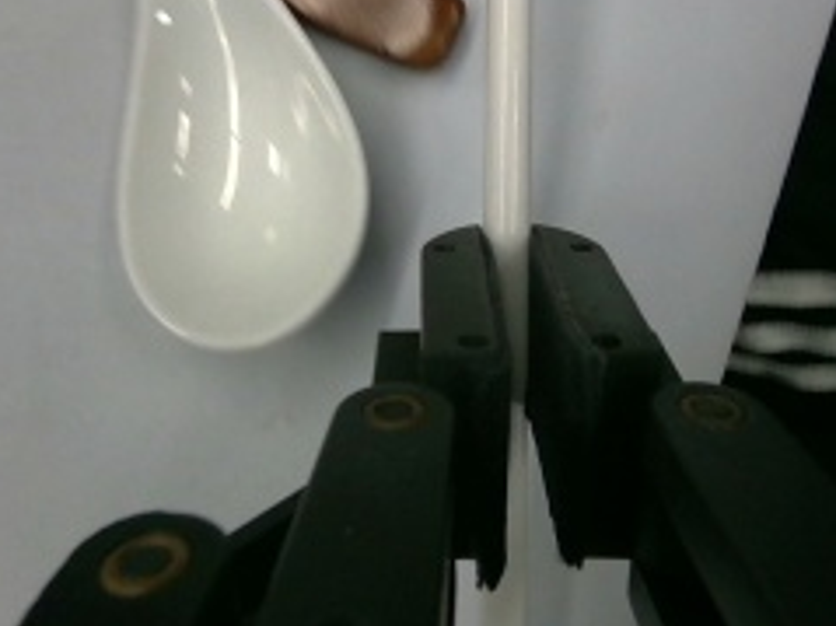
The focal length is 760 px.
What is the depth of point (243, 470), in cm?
13.8
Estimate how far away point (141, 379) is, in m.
0.138
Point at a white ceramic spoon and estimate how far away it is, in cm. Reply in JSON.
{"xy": [239, 159], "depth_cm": 12.5}
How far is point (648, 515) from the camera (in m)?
0.074
